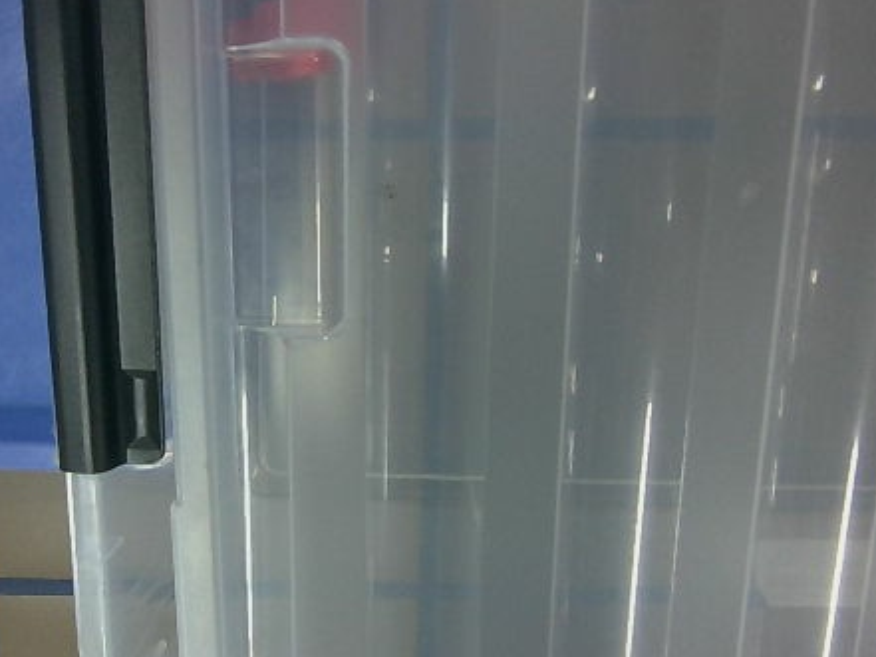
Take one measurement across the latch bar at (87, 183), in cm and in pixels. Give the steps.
True size ≈ 3.2 cm
Opposite edges: (38, 186), (151, 180)
Apparent size = √((151 - 38)² + (186 - 180)²) = 113 px
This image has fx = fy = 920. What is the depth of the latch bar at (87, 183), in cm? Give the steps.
Distance = focal length × true size / apparent size = 920 × 3.2 / 113 = 26.1 cm
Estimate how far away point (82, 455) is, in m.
0.286
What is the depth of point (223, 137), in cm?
26.8
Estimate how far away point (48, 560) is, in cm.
49.2
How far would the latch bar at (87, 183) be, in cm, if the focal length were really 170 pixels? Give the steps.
Distance = focal length × true size / apparent size = 170 × 3.2 / 113 = 4.8 cm
